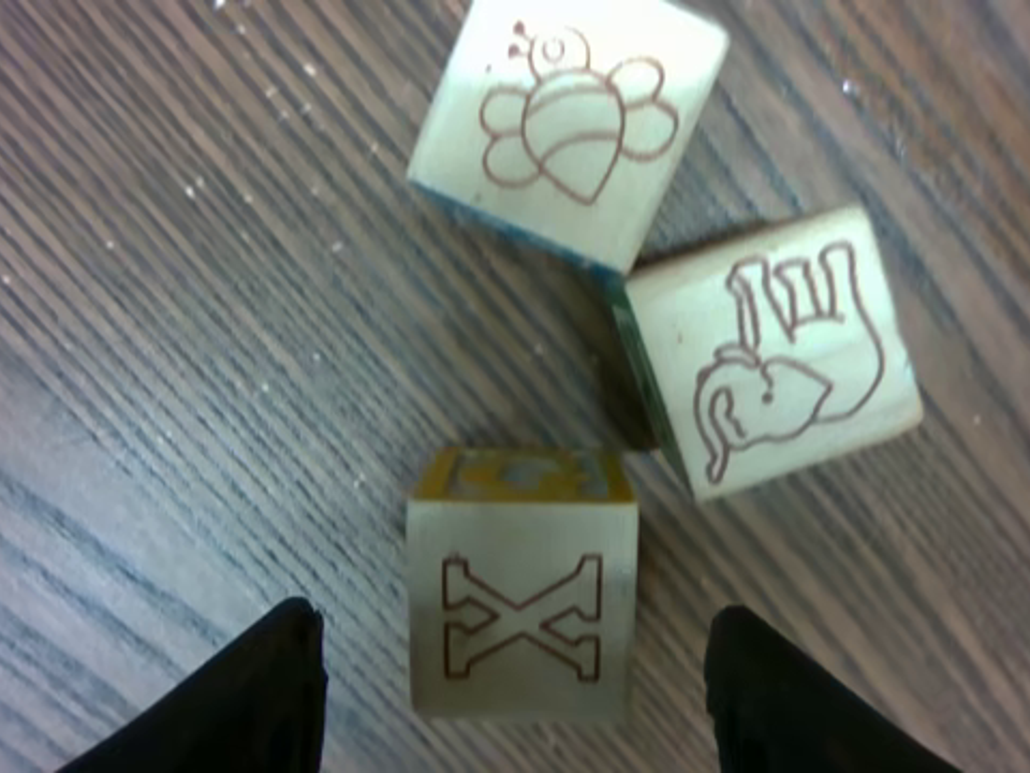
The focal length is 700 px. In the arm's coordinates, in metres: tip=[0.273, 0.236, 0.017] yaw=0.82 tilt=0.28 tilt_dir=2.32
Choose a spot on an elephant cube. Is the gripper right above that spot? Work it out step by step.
Elephant cube: at (760, 333)
Spot straight below the gripper: (530, 638)
Offset right in the image ≈ 0.028 m
Offset up in the image ≈ 0.042 m
Image right, in the arm's axes = (cos(yaw), sin(yaw)) = (cos(0.82), sin(0.82)) = (0.682, 0.731)
Image up, in the arm's axes = (-sin(yaw), cos(yaw)) = (-0.731, 0.682)
Move = offset right * image right + offset up * image up = 0.028 * (0.682, 0.731) + 0.042 * (-0.731, 0.682) = (-0.012, 0.049) m
Target = tip + move = (0.273, 0.236) + (-0.012, 0.049) = (0.261, 0.285) m
Distance to move = sqrt((-0.012)^2 + 0.049^2) = 0.050 m
Lined up (within 0.02 m)? 0.050 >= 0.02, so no
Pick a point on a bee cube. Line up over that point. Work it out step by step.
Bee cube: at (578, 76)
Spot straight below the gripper: (530, 638)
Offset right in the image ≈ 0.005 m
Offset up in the image ≈ 0.072 m
Image right, in the arm's axes = (cos(yaw), sin(yaw)) = (cos(0.82), sin(0.82)) = (0.682, 0.731)
Image up, in the arm's axes = (-sin(yaw), cos(yaw)) = (-0.731, 0.682)
Move = offset right * image right + offset up * image up = 0.005 * (0.682, 0.731) + 0.072 * (-0.731, 0.682) = (-0.049, 0.053) m
Target = tip + move = (0.273, 0.236) + (-0.049, 0.053) = (0.224, 0.289) m
Distance to move = sqrt((-0.049)^2 + 0.053^2) = 0.072 m
Lined up before moving (within 0.02 m)? 0.072 >= 0.02, so no
